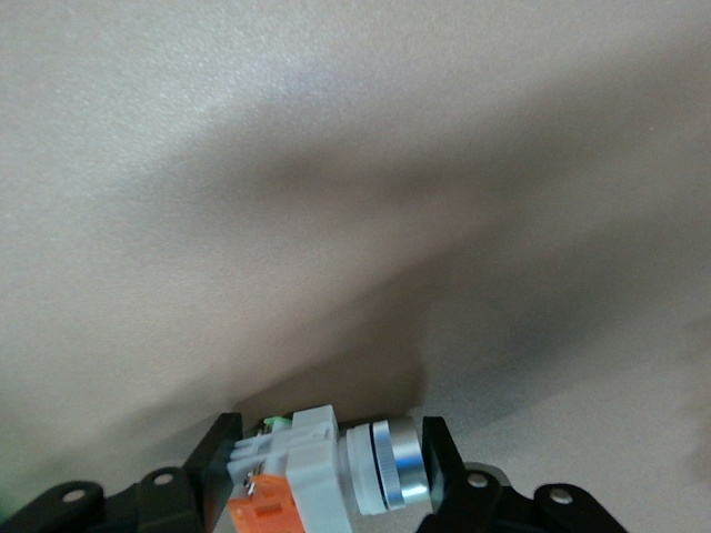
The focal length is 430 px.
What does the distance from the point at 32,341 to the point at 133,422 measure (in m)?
0.043

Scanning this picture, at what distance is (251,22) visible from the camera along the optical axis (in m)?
0.116

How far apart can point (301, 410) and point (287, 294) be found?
0.151 feet

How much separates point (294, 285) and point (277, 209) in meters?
0.026

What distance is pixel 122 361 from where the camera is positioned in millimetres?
144

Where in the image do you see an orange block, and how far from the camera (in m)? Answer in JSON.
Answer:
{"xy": [268, 508], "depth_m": 0.131}

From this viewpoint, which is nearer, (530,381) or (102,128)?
(102,128)

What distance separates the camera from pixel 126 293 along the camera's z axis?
0.449 ft

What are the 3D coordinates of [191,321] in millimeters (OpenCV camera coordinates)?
(-55, 17, 142)

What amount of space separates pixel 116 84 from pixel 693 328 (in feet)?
0.707

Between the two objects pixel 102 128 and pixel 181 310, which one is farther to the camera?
pixel 181 310

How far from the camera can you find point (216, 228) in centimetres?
13.3

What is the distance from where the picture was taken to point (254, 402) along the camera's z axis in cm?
15.5

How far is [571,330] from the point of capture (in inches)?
6.31

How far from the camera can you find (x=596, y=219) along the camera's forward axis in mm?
146

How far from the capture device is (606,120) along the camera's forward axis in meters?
0.136

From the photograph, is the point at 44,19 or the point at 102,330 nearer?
the point at 44,19

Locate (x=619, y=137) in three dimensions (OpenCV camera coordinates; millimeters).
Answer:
(84, -43, 138)
